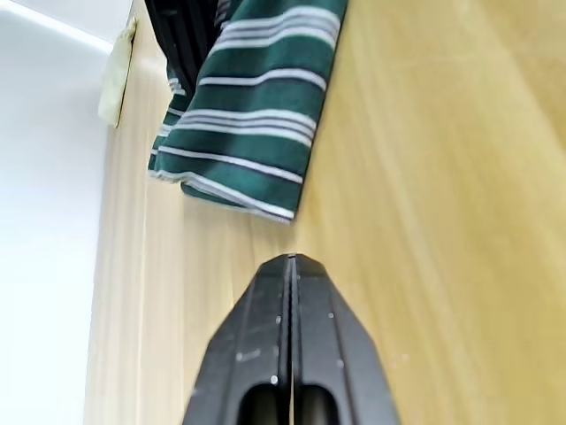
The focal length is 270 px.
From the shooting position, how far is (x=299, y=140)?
0.135 metres

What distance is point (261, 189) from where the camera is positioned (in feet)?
0.461

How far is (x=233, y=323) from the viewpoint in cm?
6.3

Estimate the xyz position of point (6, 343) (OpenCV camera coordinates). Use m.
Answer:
(-0.547, 0.217, 0.509)

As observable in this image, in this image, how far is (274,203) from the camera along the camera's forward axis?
13.7cm

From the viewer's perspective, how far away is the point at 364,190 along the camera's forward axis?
11.5 centimetres

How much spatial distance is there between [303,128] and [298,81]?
0.89 inches

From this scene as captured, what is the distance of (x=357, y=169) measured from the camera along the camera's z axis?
11.9 centimetres

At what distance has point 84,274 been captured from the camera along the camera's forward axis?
625 mm

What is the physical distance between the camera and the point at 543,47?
0.073 meters

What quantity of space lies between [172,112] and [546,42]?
23.6cm

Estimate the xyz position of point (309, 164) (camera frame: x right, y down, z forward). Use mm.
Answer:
(12, -35, 138)

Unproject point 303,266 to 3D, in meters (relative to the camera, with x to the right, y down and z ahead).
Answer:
(0.005, 0.011, 0.081)

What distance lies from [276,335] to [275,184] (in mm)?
92

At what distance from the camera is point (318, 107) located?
13.5 centimetres
